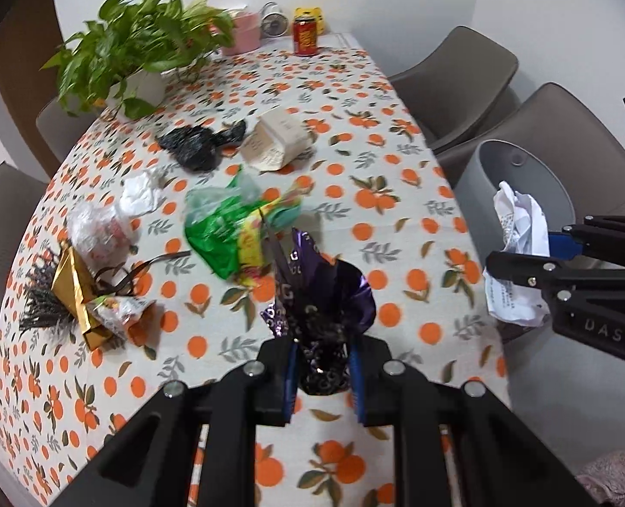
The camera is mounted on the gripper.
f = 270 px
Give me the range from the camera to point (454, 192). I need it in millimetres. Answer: 418 mm
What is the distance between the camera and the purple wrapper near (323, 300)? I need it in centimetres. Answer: 10.2 cm
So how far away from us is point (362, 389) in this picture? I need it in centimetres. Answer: 7.0 cm
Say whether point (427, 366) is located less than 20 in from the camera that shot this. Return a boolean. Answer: True
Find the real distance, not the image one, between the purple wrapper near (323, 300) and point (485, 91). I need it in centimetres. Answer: 75.0 cm
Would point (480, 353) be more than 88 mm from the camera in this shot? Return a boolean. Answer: True
